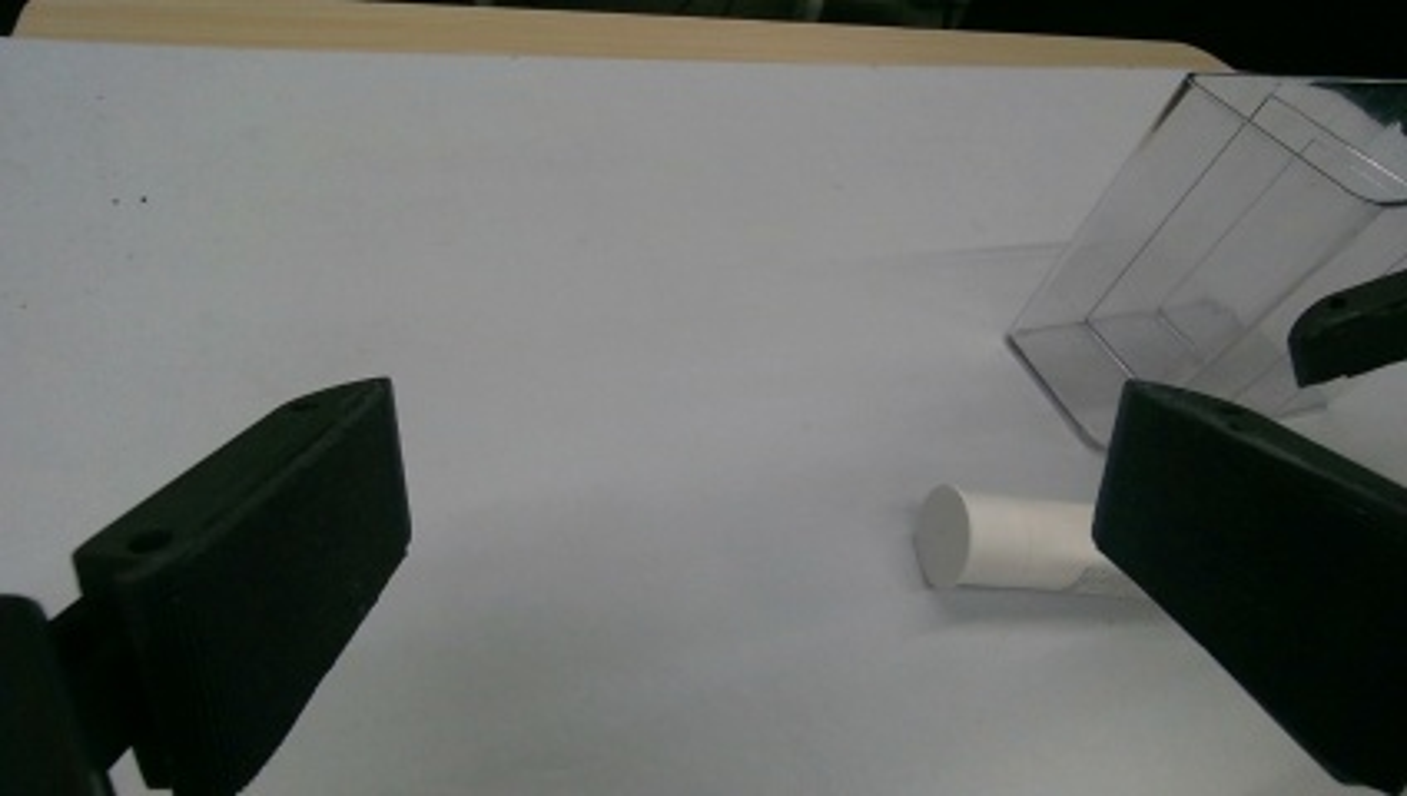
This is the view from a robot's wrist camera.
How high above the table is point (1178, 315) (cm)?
It's 5.3 cm up.
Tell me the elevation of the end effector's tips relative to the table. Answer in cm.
The tips are 7.8 cm up.
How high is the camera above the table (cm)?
The camera is at 16.4 cm.
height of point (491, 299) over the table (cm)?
Its height is 0.0 cm.
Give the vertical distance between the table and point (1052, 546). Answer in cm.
Its height is 2.1 cm.
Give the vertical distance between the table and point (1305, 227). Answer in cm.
Its height is 9.1 cm.
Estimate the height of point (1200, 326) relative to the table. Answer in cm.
It's 5.5 cm up.
